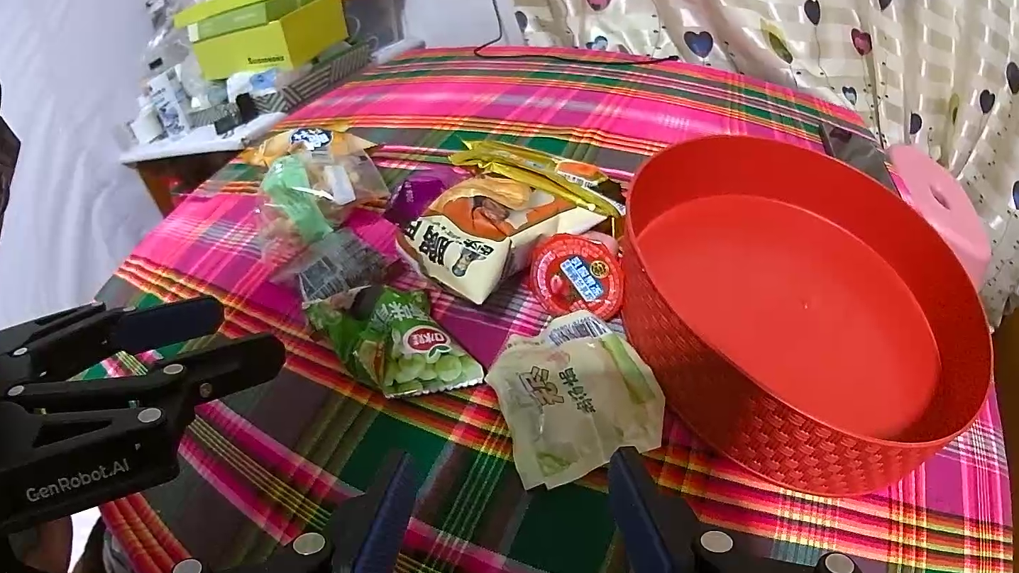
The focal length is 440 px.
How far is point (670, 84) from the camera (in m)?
0.442
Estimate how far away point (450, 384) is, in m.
0.190
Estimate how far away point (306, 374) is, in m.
0.212
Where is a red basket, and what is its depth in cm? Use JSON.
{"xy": [815, 430], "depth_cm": 11.5}
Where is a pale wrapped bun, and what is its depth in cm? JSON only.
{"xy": [575, 405], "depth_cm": 16.5}
